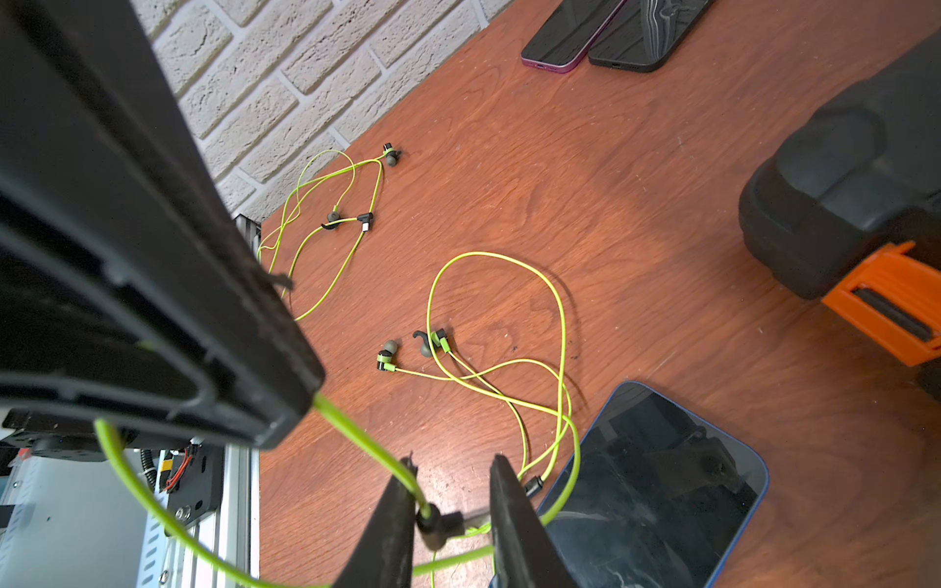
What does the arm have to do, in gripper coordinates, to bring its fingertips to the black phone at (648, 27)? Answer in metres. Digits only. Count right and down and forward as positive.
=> 0.16, -0.15, 0.28
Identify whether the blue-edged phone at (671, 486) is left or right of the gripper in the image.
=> right
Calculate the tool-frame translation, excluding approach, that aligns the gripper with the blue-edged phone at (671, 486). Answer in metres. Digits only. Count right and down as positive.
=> 0.10, 0.06
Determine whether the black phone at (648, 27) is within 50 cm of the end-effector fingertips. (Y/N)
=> Y.
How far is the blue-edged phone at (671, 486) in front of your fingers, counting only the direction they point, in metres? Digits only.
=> 0.04
